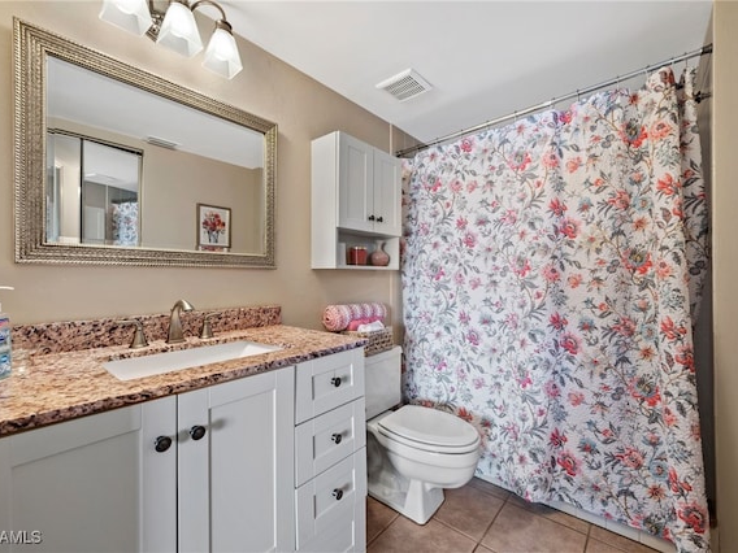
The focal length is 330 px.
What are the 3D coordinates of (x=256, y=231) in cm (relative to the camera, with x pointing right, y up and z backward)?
(-53, 21, -155)

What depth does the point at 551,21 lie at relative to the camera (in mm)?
1388

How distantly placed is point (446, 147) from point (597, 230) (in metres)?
0.94

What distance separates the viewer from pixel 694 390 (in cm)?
122

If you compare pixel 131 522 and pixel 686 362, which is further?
pixel 686 362

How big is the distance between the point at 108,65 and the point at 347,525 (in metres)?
1.87

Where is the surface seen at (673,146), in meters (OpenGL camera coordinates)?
(1.21, 0.52, -1.30)

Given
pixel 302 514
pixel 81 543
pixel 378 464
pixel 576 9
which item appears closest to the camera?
pixel 81 543

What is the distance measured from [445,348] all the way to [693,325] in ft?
3.71

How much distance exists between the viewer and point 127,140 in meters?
1.19

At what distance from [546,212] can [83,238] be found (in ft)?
6.23

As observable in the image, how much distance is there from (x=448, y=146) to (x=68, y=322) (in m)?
1.94

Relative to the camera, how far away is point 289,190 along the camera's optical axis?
169 centimetres

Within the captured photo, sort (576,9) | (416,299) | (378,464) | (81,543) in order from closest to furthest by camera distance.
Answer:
(81,543) → (576,9) → (378,464) → (416,299)

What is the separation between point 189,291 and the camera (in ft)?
4.36

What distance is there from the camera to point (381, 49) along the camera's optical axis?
1.57 m

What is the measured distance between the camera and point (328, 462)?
116 centimetres

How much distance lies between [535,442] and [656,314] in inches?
31.7

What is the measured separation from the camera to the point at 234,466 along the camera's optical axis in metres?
0.90

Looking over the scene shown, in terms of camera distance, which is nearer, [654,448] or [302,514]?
[302,514]

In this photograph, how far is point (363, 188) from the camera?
72.2 inches

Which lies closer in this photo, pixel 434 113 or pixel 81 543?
pixel 81 543

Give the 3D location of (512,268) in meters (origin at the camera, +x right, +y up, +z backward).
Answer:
(0.75, 0.04, -1.70)
